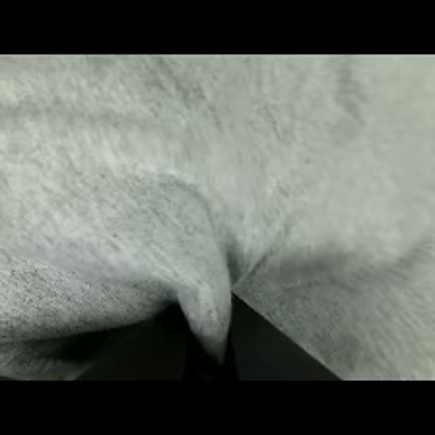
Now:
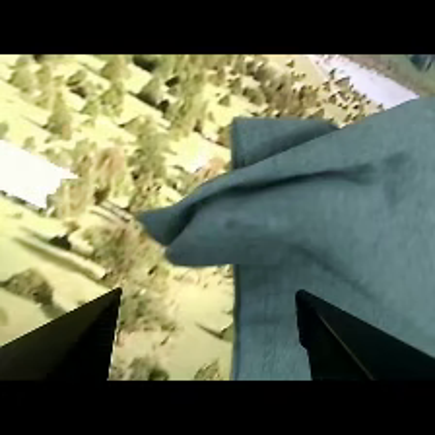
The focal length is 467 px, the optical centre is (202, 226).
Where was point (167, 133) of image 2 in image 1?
out of view
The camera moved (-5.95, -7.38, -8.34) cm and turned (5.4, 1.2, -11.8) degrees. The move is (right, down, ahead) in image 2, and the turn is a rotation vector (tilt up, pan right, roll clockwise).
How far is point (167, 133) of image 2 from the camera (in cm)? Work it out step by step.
Match in image 1: out of view, so can't triangulate
Depth by eye ≈ 25.3 cm
